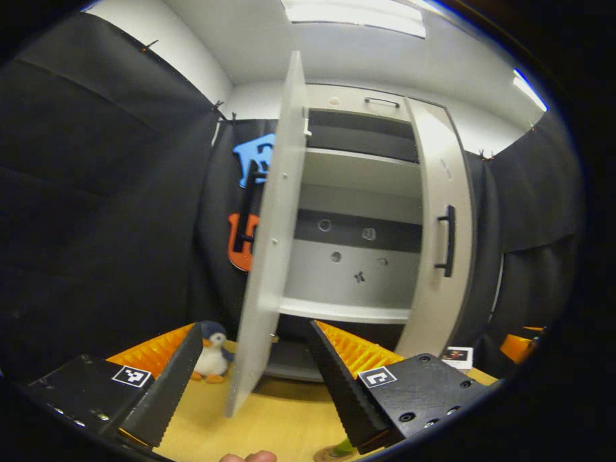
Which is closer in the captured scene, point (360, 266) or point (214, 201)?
point (360, 266)

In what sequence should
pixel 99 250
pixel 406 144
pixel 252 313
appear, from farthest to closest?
1. pixel 406 144
2. pixel 99 250
3. pixel 252 313

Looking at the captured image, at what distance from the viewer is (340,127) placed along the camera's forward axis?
61.4 cm

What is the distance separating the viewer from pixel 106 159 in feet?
1.350

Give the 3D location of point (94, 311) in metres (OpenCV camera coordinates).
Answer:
(-0.638, 0.300, 0.379)

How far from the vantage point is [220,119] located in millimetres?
1061

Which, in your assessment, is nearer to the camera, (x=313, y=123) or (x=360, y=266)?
(x=313, y=123)

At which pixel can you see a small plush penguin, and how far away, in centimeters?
(212, 352), 46.4 centimeters

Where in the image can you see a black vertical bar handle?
[450,241]

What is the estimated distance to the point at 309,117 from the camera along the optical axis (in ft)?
1.907

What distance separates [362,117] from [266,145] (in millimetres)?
616

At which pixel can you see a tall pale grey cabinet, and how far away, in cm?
[360, 186], 71.5 cm

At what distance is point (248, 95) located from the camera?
62.31 inches

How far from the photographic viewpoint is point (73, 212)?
1.083 ft

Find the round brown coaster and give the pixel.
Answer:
(328, 456)

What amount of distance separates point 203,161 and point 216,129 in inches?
10.01

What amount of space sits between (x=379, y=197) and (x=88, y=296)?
104.3 cm

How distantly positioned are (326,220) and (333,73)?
1.769m

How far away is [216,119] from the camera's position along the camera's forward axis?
100.7cm

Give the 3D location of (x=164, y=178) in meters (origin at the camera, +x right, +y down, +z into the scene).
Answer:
(-0.544, -0.239, 0.681)

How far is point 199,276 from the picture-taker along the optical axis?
33.41 inches
